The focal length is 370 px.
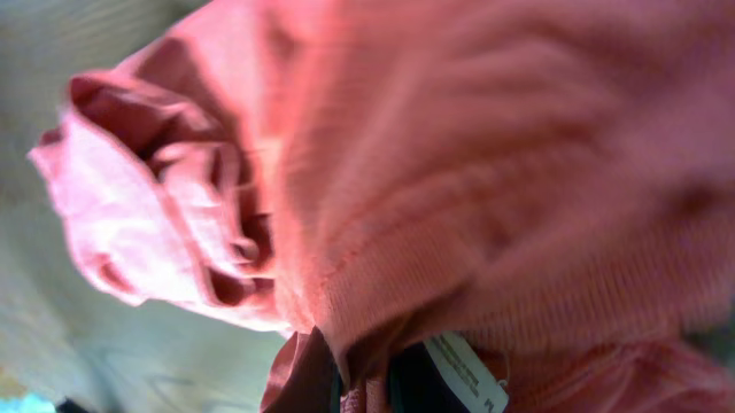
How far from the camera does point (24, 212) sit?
1.502 ft

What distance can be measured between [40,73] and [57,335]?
448 mm

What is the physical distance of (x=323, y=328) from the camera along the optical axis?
78mm

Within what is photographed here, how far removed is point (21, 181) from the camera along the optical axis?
428mm

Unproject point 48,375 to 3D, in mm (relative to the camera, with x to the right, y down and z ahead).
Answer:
(-583, 316, 683)

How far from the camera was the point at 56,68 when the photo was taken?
1.005 ft

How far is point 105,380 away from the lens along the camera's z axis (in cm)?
53.5

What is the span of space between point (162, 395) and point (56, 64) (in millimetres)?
372

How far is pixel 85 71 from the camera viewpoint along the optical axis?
28.8 centimetres

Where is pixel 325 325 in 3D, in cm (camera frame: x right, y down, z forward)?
(-0.8, 2.5, 7.8)

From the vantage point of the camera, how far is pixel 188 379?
1.283ft

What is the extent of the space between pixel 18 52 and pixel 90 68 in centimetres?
10.8

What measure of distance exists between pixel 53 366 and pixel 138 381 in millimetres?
318

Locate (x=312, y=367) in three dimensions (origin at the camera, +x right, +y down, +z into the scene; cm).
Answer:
(-0.9, 2.9, 6.5)

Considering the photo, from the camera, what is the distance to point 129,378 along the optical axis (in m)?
0.482

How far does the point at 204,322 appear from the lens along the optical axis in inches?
13.08

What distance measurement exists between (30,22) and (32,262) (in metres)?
0.360

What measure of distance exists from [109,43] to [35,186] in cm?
25.9
